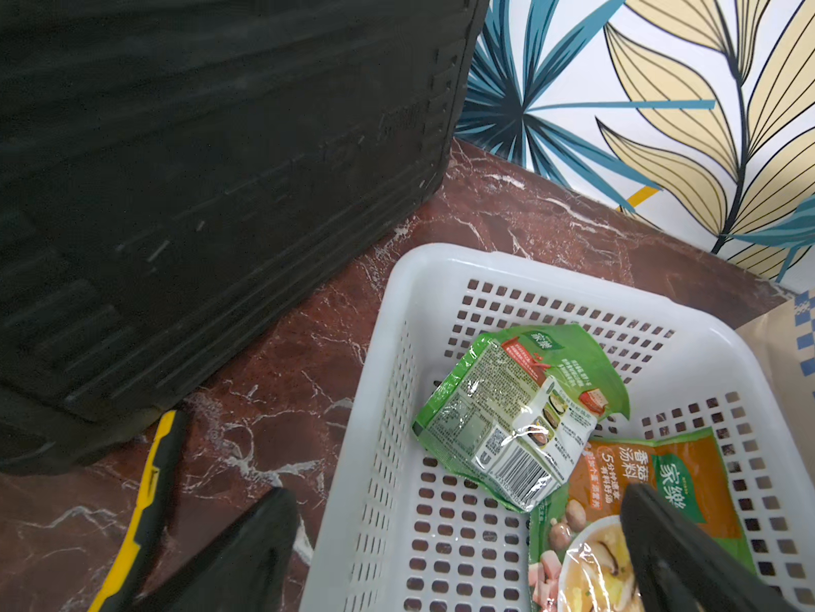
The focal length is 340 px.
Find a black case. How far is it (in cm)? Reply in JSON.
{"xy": [202, 147], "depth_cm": 14.2}
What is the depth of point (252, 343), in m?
0.265
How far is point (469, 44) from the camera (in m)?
0.265
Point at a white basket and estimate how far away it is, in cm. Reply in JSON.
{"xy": [420, 544], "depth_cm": 22.3}
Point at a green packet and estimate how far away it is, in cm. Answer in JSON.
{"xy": [505, 424], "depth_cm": 24.6}
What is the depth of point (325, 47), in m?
0.163
